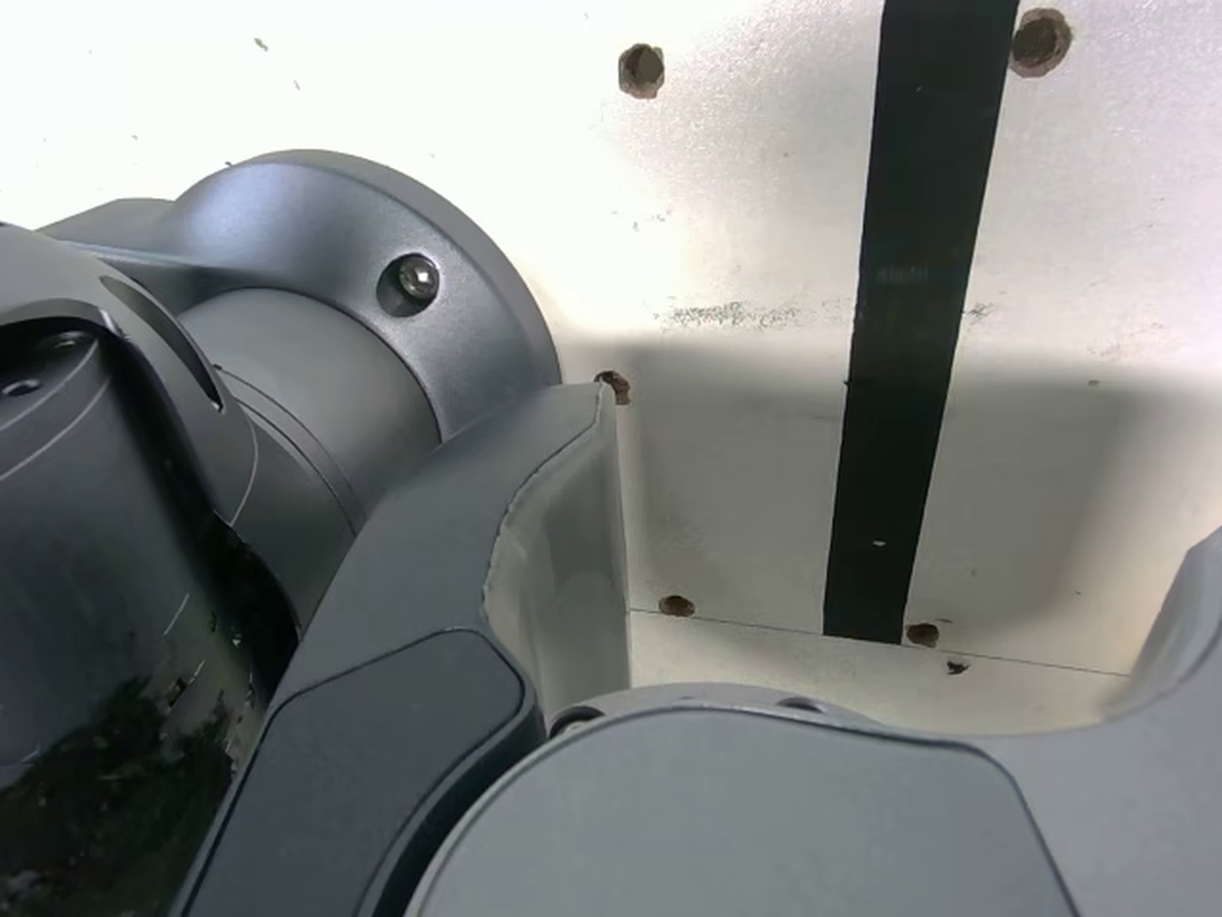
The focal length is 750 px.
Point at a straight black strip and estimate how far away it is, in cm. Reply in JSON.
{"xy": [944, 48], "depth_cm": 12.0}
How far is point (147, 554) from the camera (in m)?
0.092
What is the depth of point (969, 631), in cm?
18.8
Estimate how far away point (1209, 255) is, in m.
0.128
